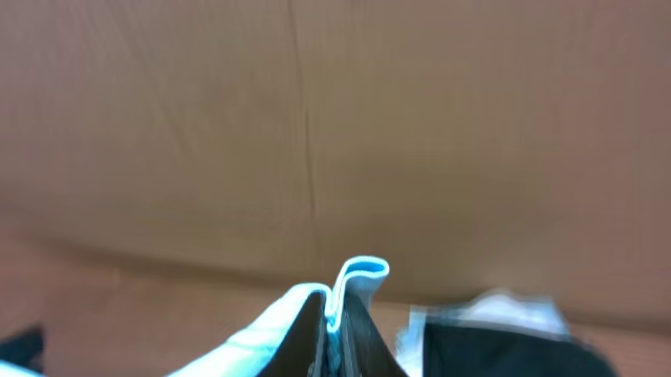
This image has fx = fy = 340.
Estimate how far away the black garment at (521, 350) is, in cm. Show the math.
Actual span ≈ 19.6 cm
Edge pixels: (424, 350), (590, 350)
Apparent span = 590 − 424 = 166 px
Distance = focal length × actual span ÷ apparent span = 340 × 19.6 ÷ 166 = 40.1 cm
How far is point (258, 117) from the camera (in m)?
0.34
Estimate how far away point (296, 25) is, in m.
0.26
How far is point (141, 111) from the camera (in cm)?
35.5
